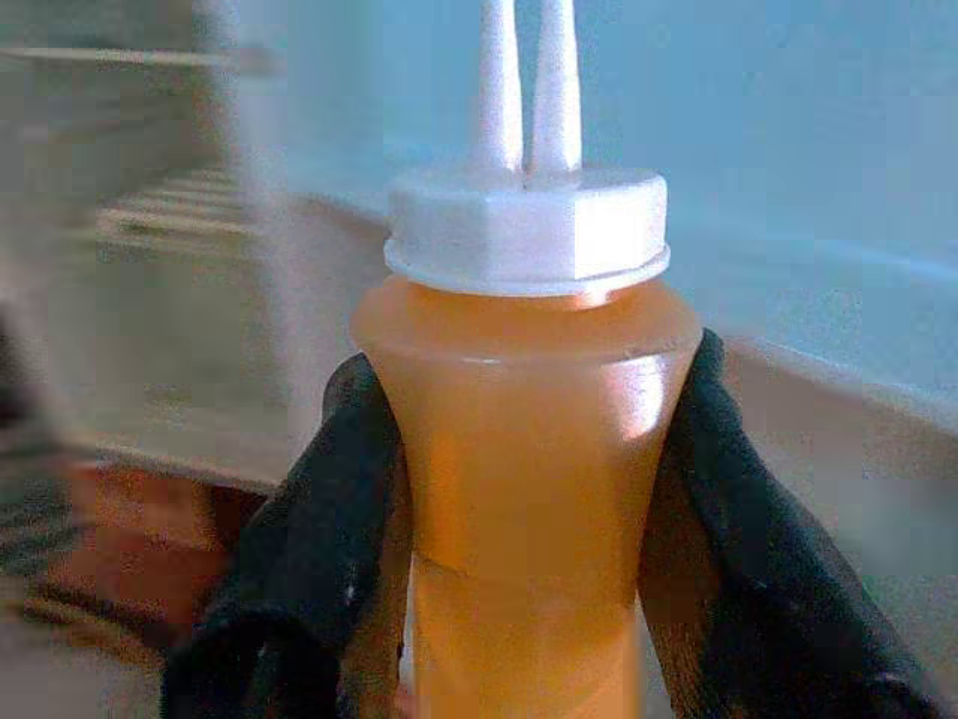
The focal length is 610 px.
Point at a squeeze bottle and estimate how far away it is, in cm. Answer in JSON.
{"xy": [527, 343], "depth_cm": 6.4}
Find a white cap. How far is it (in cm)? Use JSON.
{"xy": [487, 225], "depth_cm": 6.2}
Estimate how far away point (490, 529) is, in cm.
7.4
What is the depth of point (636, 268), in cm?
6.7
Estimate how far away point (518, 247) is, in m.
0.062
